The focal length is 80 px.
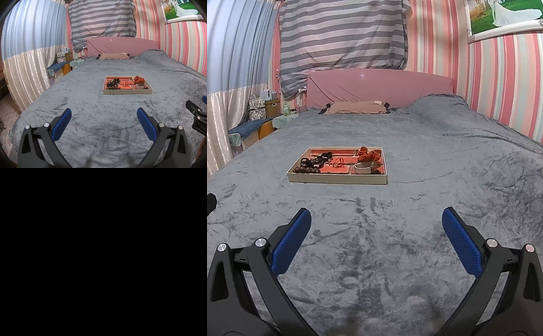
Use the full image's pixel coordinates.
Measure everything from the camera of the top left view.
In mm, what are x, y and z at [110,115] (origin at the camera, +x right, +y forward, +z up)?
(29, 342, -142)

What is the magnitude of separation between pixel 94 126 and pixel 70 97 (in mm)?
272

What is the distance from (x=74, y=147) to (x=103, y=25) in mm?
2277

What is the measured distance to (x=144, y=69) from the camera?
0.960 metres

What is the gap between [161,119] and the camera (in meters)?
0.275

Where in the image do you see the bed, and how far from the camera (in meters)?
(90, 103), 0.427 meters

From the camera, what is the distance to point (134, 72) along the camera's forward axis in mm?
843

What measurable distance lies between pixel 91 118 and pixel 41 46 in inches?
68.56

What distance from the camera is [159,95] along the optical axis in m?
0.439

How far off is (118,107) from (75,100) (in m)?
0.247

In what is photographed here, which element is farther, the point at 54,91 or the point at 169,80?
the point at 169,80

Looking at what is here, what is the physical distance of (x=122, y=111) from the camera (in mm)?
362

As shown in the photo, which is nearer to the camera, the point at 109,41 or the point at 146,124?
the point at 146,124

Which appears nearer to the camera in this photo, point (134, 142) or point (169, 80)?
point (134, 142)

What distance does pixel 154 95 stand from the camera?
0.448 meters

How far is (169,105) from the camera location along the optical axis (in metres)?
0.342

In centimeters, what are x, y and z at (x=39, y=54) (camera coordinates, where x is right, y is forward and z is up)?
(-123.8, 105.3, 58.0)

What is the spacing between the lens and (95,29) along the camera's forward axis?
5.654ft
